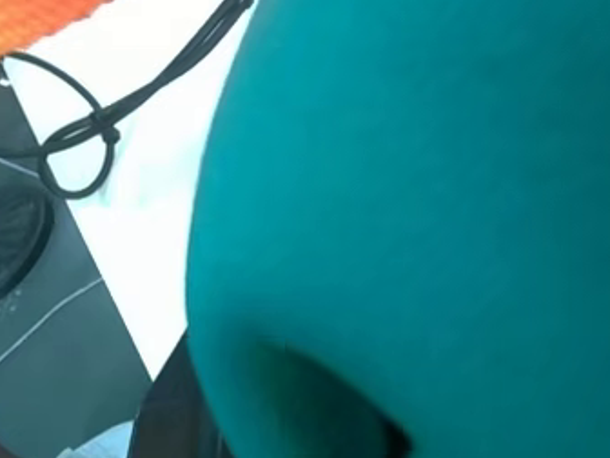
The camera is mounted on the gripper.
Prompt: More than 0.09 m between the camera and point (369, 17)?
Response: No.

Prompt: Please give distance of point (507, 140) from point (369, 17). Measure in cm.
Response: About 1.2 cm.

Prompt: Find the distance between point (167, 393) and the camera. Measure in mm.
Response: About 70 mm.

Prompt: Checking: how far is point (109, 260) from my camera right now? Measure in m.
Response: About 0.315 m.

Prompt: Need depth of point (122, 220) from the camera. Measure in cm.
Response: About 32.8 cm.

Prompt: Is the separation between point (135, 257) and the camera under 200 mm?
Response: No.

